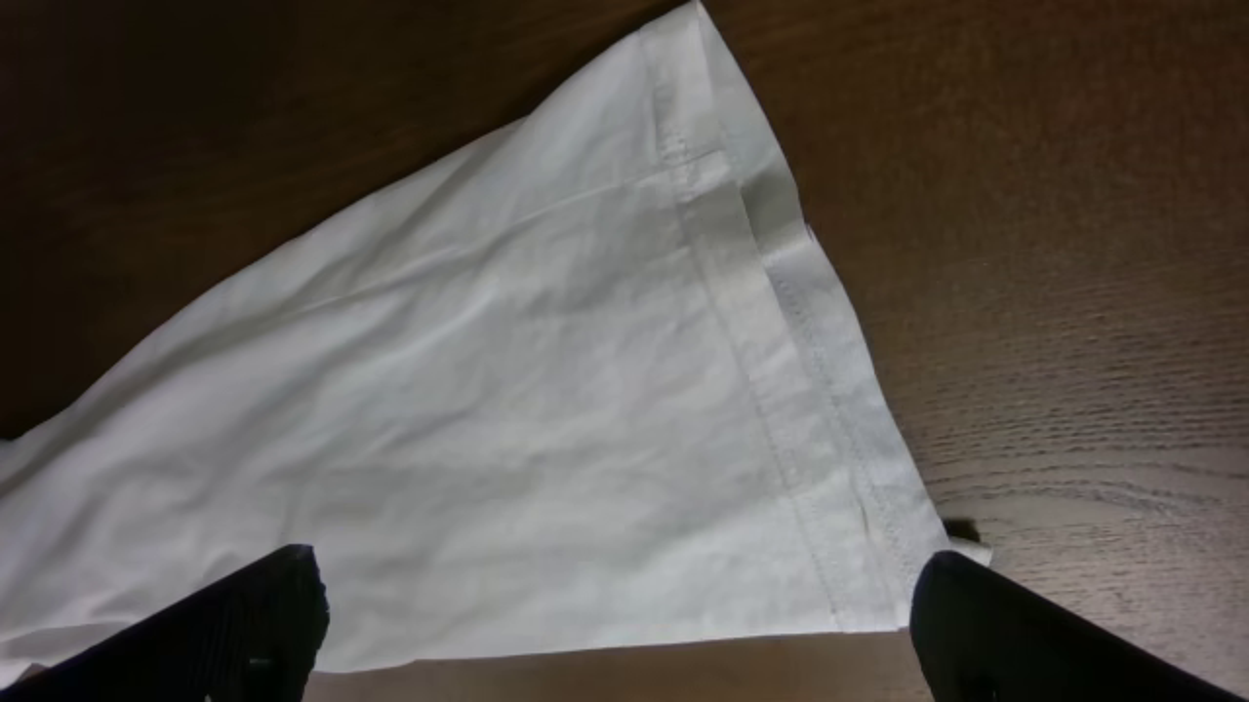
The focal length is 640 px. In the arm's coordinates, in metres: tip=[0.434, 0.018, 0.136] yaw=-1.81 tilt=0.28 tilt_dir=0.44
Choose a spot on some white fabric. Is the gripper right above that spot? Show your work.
White fabric: pixel (522, 392)
Where the gripper would land: (689, 364)
Gap right in the image ≈ -0.065 m
Gap up in the image ≈ -0.015 m
Image right, in the arm's axes = (cos(yaw), sin(yaw)) = (cos(-1.81), sin(-1.81)) = (-0.237, -0.972)
Image up, in the arm's axes = (-sin(yaw), cos(yaw)) = (0.972, -0.237)
Move = gap right * image right + gap up * image up = -0.065 * (-0.237, -0.972) + (-0.015) * (0.972, -0.237) = (0.001, 0.067) m
Goal = tip + move = (0.434, 0.018) + (0.001, 0.067) = (0.435, 0.085) m
Length of the move = sqrt(0.001^2 + 0.067^2) = 0.067 m
Lined up (within 0.02 m)? 0.067 >= 0.02, so no
